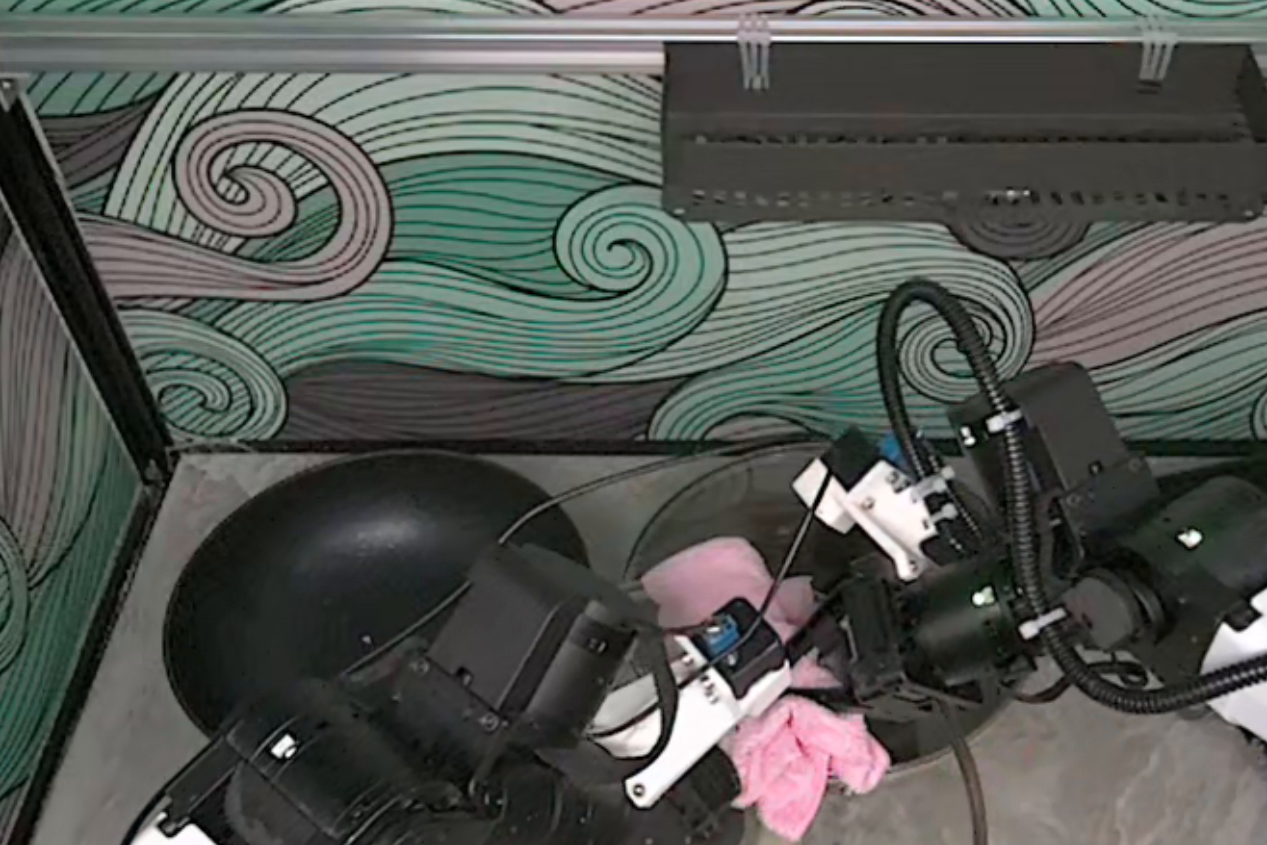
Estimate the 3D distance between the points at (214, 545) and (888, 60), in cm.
61.2
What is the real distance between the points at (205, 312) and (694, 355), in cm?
41.1
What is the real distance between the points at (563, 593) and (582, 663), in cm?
3.1
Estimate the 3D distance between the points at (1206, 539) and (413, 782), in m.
0.32
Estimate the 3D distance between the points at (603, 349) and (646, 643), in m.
0.70
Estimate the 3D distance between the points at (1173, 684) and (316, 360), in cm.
86.2
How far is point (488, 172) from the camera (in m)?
1.07
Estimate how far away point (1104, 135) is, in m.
0.97
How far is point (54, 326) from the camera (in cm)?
112.0
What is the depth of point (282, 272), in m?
1.16
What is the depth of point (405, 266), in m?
1.14
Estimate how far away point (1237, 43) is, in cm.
95.7
